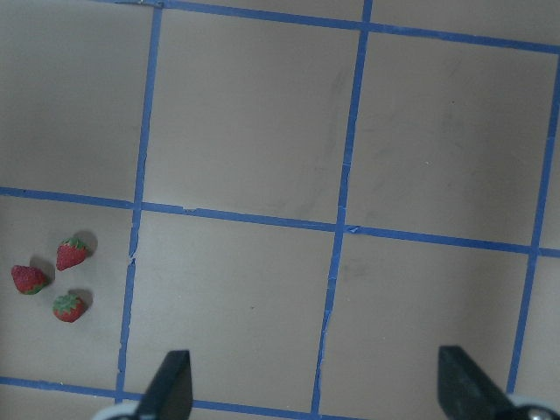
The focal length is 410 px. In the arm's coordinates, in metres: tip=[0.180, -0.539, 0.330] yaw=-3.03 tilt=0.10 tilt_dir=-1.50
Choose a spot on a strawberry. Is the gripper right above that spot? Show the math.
Strawberry: pixel (30, 279)
Going straight down, the gripper lands at: (293, 258)
Error right in the picture ~ -0.305 m
Error up in the picture ~ -0.016 m
Picture right, in the arm's axes = (cos(yaw), sin(yaw)) = (cos(-3.03), sin(-3.03)) = (-0.994, -0.111)
Picture up, in the arm's axes = (-sin(yaw), cos(yaw)) = (0.111, -0.994)
Move = error right * picture right + error up * picture up = -0.305 * (-0.994, -0.111) + (-0.016) * (0.111, -0.994) = (0.301, 0.050) m
Target = tip + move = (0.180, -0.539) + (0.301, 0.050) = (0.481, -0.489) m
Length of the move = sqrt(0.301**2 + 0.050**2) = 0.305 m
Lined up (within 0.02 m)? 0.305 >= 0.02, so no
